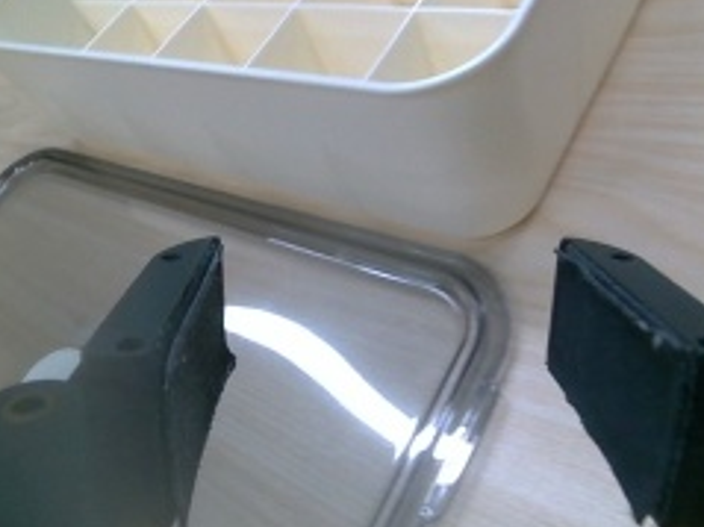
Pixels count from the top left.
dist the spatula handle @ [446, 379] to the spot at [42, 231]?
not in the image
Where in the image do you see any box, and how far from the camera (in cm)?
[357, 54], 25.3 centimetres
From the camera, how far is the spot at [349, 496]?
18.4 centimetres
